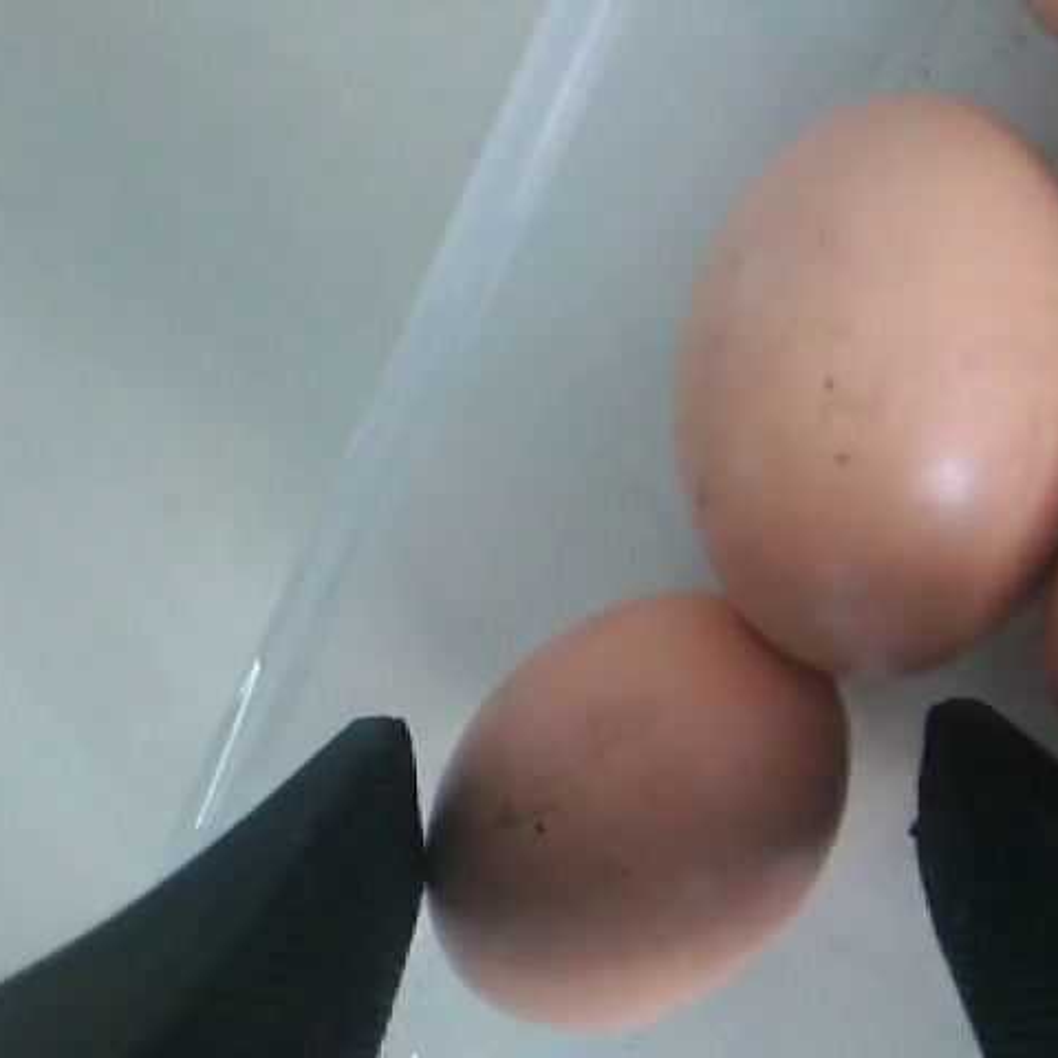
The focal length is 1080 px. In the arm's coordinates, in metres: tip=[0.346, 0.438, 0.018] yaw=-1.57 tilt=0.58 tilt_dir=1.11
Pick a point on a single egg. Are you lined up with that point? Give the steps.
Single egg: pixel (633, 816)
Spot straight below the gripper: (667, 790)
Error right in the picture ≈ 0.006 m (measured in the arm's xy plane; from this camera angle, the point appears left of the landing spot)
Error up in the picture ≈ 0.005 m (measured in the arm's xy plane; from this camera angle, the point appears below the landing spot)
Picture right, in the arm's axes = (cos(yaw), sin(yaw)) = (cos(-1.57), sin(-1.57)) = (0.001, -1.000)
Picture up, in the arm's axes = (-sin(yaw), cos(yaw)) = (1.000, 0.001)
Move = error right × picture right + error up × picture up = 0.006 × (0.001, -1.000) + 0.005 × (1.000, 0.001) = (0.005, -0.006) m
Goal = tip + move = (0.346, 0.438) + (0.005, -0.006) = (0.351, 0.432) m
Length of the move = √(0.005² + (-0.006)²) = 0.008 m
Lined up (within 0.02 m)? 0.008 < 0.02, so yes
